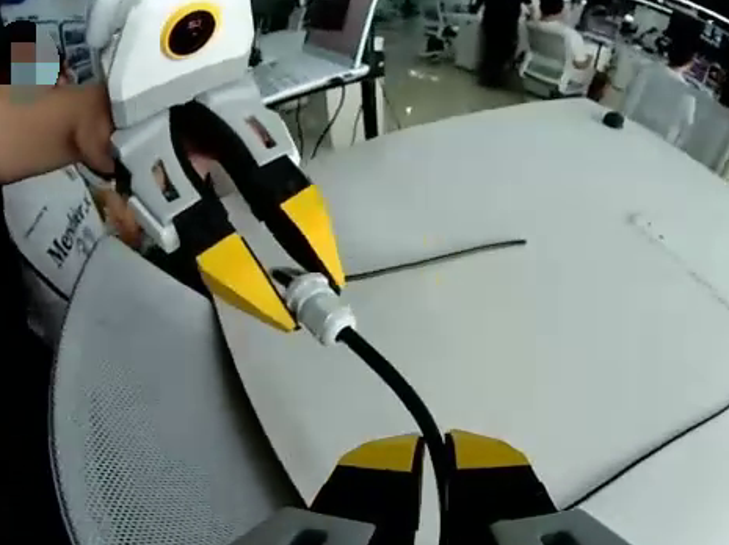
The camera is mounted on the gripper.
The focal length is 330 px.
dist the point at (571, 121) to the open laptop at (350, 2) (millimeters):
615
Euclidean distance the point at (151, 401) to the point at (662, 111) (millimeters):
1399
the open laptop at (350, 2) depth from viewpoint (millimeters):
460
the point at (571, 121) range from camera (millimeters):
673
